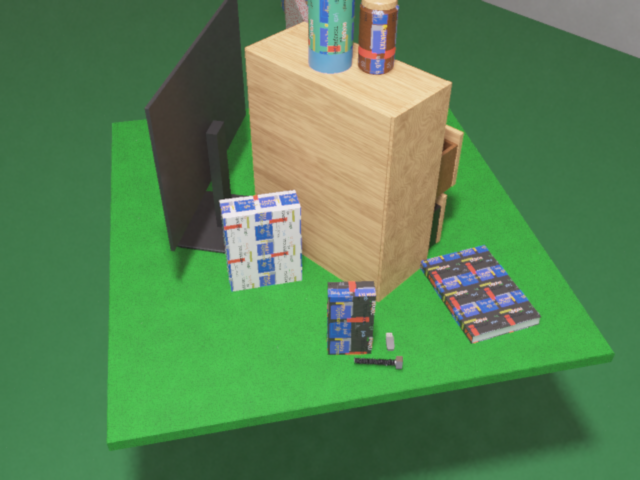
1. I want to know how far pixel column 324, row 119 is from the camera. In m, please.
Approximately 1.37 meters
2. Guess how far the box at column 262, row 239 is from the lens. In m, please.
Approximately 1.49 meters
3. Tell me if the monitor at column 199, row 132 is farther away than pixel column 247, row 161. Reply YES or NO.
NO
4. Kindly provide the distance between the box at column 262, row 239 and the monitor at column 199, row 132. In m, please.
Approximately 0.27 meters
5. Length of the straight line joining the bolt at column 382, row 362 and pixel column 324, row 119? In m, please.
Approximately 0.50 meters
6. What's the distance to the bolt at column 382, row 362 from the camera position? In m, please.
Approximately 1.40 meters
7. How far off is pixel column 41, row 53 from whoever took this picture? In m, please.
Approximately 3.79 meters
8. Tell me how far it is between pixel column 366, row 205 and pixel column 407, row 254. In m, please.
Approximately 0.20 meters
